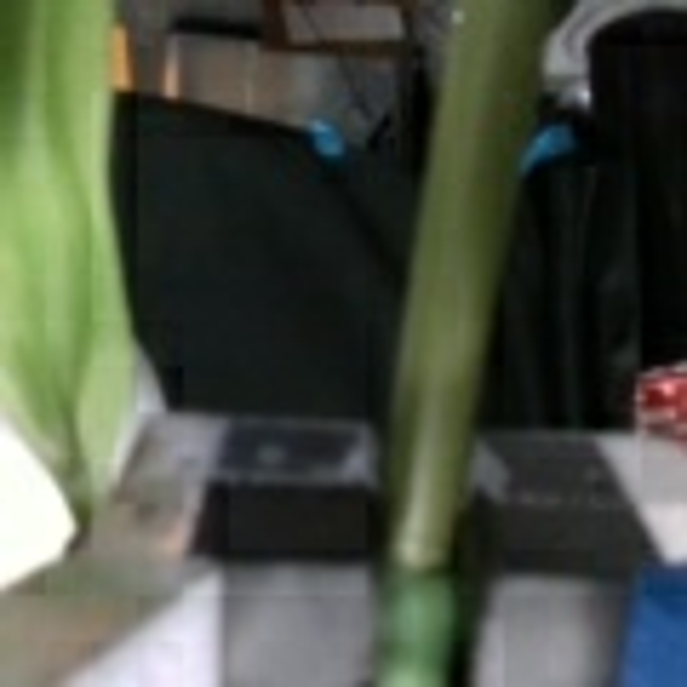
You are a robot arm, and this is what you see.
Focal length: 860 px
Out of the spot at (x=277, y=208) and the spot at (x=661, y=117), which is closer in? Return JSON.
Answer:
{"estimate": "spot at (x=277, y=208)"}
Compute the depth of the spot at (x=529, y=420) in camera coordinates. In cm, please. Return JSON.
Answer:
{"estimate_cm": 109.2}
At what distance from the camera does the spot at (x=518, y=317) appear (cm)? Return JSON.
Answer:
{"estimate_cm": 110.3}
What depth does the camera see the spot at (x=632, y=346) at (cm)? Return JSON.
Answer:
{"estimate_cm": 106.7}
Checking: how far is the spot at (x=592, y=260) from my camera right now (cm)? Return JSON.
Answer:
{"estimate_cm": 106.9}
How far does the camera sit from the spot at (x=632, y=392) (cm)? Return JSON.
Answer:
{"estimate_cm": 106.2}
